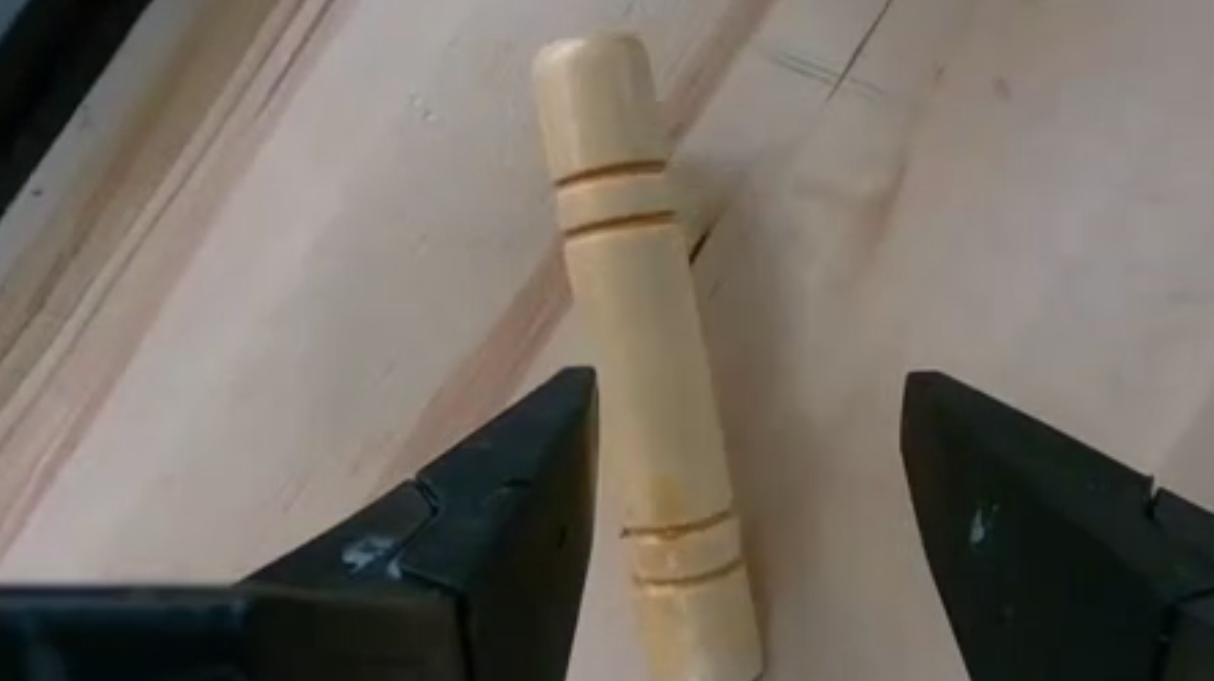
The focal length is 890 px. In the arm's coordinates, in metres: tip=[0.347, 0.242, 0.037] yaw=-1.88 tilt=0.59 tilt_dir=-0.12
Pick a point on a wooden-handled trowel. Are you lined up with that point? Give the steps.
Wooden-handled trowel: pixel (627, 263)
Spot straight below the gripper: (764, 438)
Gap right in the picture ≈ -0.018 m
Gap up in the picture ≈ 0.025 m
Picture right, in the arm's axes = (cos(yaw), sin(yaw)) = (cos(-1.88), sin(-1.88)) = (-0.304, -0.953)
Picture up, in the arm's axes = (-sin(yaw), cos(yaw)) = (0.953, -0.304)
Move = gap right * picture right + gap up * picture up = -0.018 * (-0.304, -0.953) + 0.025 * (0.953, -0.304) = (0.029, 0.010) m
Target = tip + move = (0.347, 0.242) + (0.029, 0.010) = (0.376, 0.252) m
Distance to move = sqrt(0.029^2 + 0.010^2) = 0.031 m
Lined up (within 0.02 m)? 0.031 >= 0.02, so no
